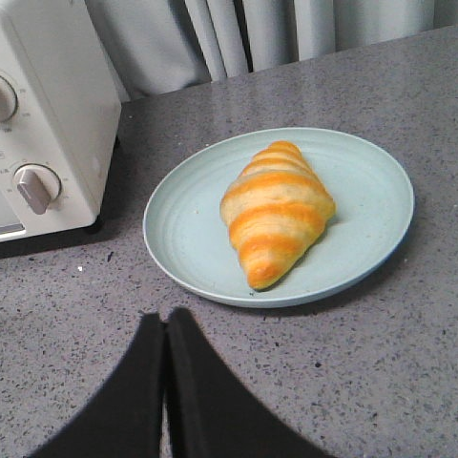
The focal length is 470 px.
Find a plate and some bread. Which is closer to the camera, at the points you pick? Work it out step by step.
Plate: at (369, 186), depth: about 37.0 cm
Bread: at (276, 209), depth: about 32.8 cm
Compare the depths: 32.8 < 37.0
Answer: bread
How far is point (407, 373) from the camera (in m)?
0.261
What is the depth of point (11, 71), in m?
0.317
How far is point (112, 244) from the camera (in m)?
0.414
